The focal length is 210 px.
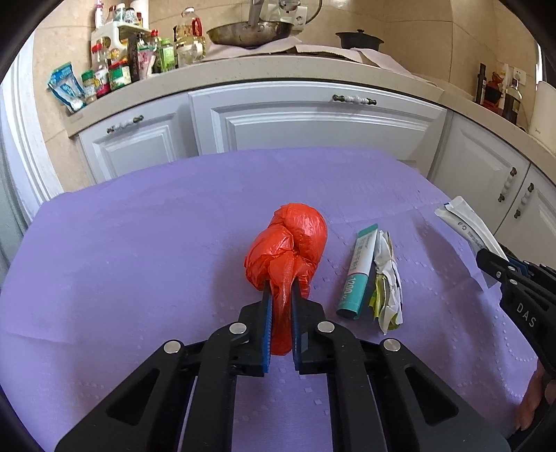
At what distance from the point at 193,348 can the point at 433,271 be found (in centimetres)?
19.2

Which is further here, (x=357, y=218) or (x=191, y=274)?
(x=357, y=218)

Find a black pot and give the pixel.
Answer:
(359,38)

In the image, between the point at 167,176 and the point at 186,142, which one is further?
the point at 186,142

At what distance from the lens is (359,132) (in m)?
0.504

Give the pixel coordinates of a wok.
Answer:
(250, 31)

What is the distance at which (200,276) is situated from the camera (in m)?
0.158

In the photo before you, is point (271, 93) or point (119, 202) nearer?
point (119, 202)

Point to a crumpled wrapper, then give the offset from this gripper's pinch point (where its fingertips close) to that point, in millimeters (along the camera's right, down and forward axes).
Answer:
[387,278], offset (76, -3, 4)

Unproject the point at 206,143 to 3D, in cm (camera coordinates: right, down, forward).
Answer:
(-17.8, -21.7, 45.9)

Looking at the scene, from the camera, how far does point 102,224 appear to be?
204 millimetres

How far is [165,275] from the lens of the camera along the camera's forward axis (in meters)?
0.158

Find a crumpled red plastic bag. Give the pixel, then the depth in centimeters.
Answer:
[292,239], 12.8 centimeters

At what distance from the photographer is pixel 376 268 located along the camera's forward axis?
0.147 m

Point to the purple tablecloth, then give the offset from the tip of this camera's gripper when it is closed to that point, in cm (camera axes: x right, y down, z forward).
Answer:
[138,243], offset (-14.5, -2.4, 5.3)

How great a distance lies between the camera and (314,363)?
63 millimetres

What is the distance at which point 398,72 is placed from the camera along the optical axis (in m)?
0.413

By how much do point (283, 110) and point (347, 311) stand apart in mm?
464

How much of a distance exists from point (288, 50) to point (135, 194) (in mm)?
512

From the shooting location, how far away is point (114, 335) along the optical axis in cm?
11.4

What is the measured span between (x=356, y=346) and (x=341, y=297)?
0.071 meters

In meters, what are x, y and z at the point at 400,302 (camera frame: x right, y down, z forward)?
(0.080, 0.046, 0.121)
